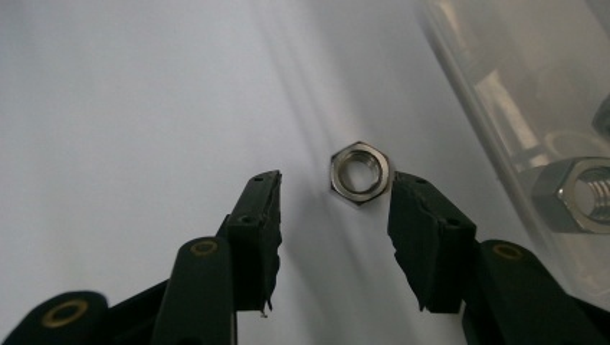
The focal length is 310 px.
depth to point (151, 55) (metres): 0.136
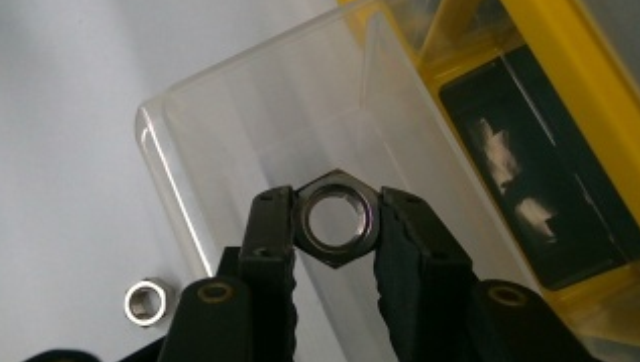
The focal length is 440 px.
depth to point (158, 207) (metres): 0.220
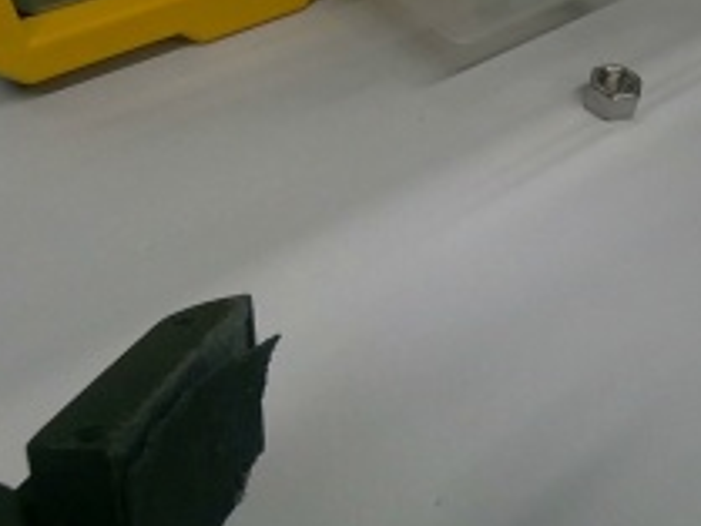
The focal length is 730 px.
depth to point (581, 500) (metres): 0.197
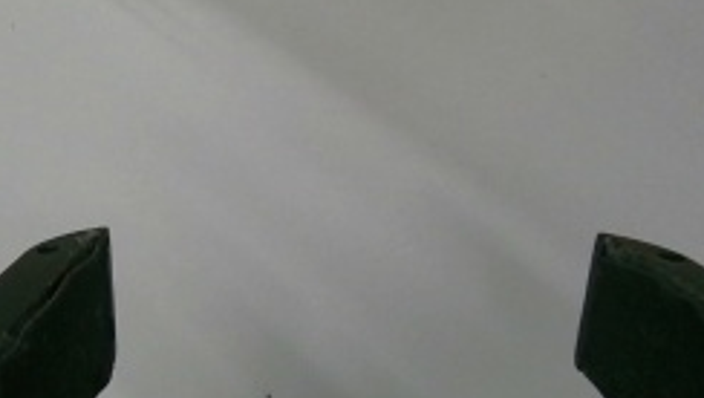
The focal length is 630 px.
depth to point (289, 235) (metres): 0.180
